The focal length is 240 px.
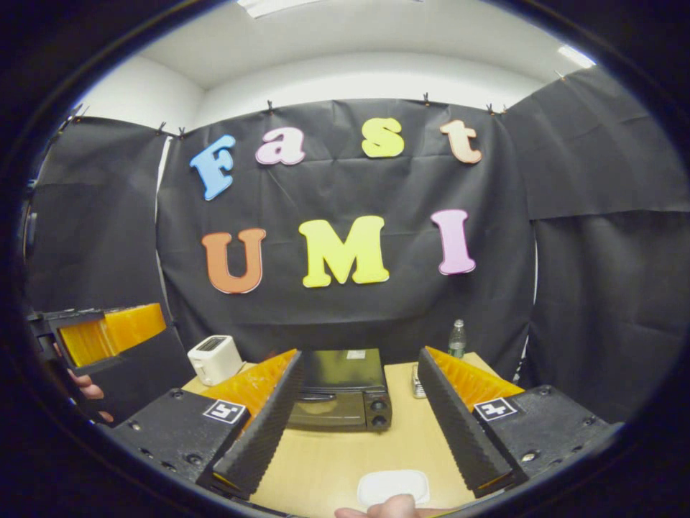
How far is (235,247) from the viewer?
90.2 cm

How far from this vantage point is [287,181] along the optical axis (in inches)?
36.84

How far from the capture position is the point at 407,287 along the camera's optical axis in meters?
0.93

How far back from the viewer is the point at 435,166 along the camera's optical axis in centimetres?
92.6

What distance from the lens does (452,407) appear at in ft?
0.23

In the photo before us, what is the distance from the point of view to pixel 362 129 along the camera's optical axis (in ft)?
3.12

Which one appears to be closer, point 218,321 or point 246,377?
point 246,377

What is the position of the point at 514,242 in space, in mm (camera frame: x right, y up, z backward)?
(818, 96, -891)

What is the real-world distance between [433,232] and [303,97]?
108.7 centimetres

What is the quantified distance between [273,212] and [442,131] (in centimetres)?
96.2

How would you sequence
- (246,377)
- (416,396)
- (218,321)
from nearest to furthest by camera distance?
(246,377)
(416,396)
(218,321)

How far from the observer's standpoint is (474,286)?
0.92 metres

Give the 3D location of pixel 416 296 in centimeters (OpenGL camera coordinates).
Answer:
(30.1, -17.7, -92.5)

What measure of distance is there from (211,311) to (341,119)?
1170 mm

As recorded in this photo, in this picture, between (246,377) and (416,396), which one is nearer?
(246,377)

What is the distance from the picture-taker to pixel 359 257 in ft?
3.14

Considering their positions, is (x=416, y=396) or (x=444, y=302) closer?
(x=416, y=396)

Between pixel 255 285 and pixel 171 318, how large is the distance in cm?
46.1

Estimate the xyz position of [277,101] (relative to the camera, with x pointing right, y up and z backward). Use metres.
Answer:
(-0.388, 0.994, -0.939)

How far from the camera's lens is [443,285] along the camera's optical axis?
0.92 meters

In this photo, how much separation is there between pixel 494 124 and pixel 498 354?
147.5cm

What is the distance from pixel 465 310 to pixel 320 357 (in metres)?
0.69

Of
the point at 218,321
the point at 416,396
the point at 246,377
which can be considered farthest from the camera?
the point at 218,321
